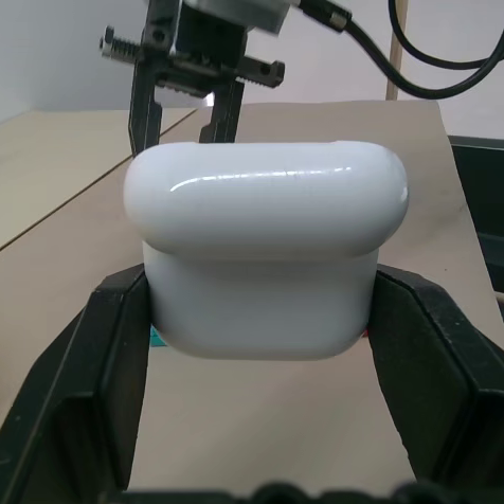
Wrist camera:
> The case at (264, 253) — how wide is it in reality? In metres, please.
0.046 m
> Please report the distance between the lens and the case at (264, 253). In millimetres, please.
76 mm
